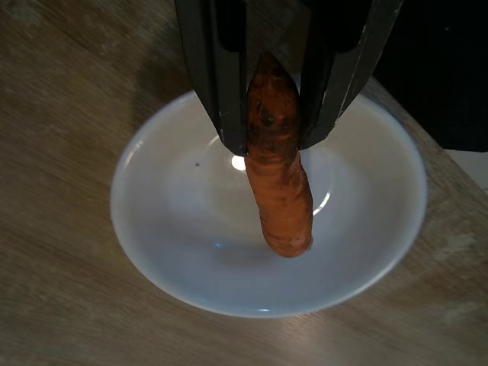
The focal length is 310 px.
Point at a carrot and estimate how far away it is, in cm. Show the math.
Location: (277, 175)
Endpoints: (244, 159), (298, 152)
Apparent size = √((298 - 244)² + (159 - 152)²) = 54 px
True size ≈ 1.9 cm
Distance from the camera = focal length × true size / apparent size = 310 × 1.9 / 54 = 10.9 cm
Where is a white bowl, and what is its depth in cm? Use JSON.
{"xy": [185, 216], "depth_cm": 19.8}
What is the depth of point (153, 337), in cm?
30.6
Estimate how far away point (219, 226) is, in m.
0.208
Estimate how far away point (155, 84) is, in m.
0.160
